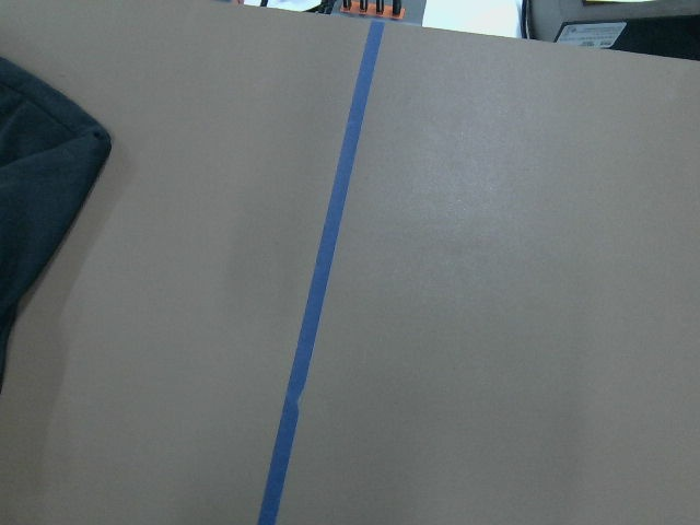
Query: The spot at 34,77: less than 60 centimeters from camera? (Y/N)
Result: Y
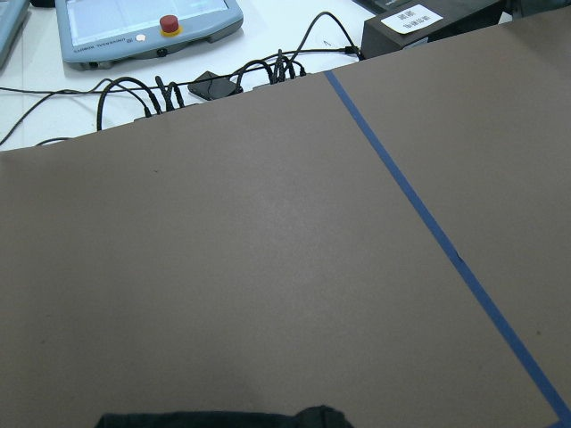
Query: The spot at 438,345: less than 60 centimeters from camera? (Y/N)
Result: Y
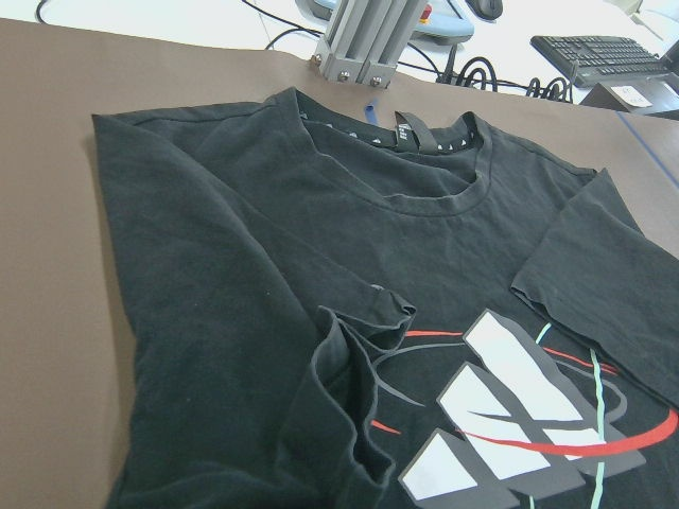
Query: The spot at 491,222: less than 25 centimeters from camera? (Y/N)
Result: N
